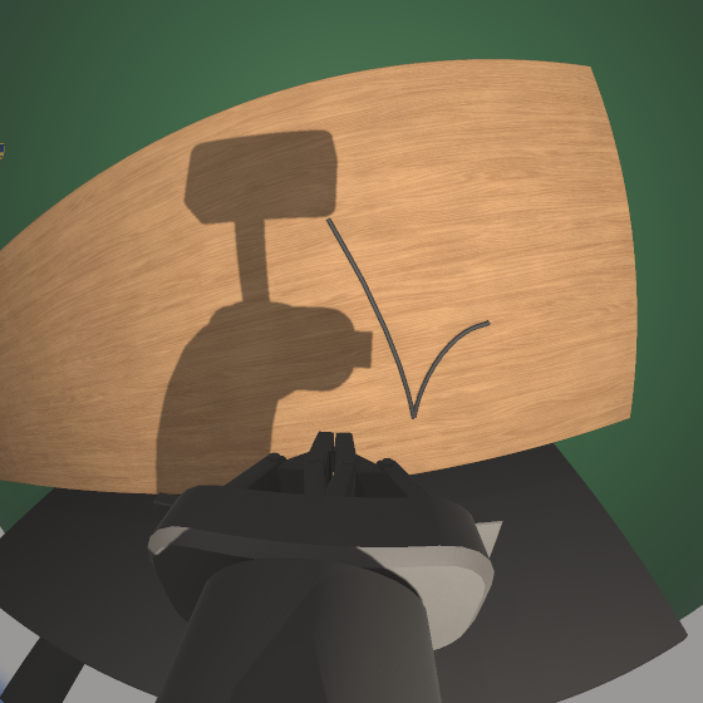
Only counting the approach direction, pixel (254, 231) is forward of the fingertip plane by 12 in.
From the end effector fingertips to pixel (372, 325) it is 12 in.
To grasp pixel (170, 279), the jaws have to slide left.
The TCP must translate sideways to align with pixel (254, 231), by 5 in left.
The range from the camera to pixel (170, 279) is 17 in.
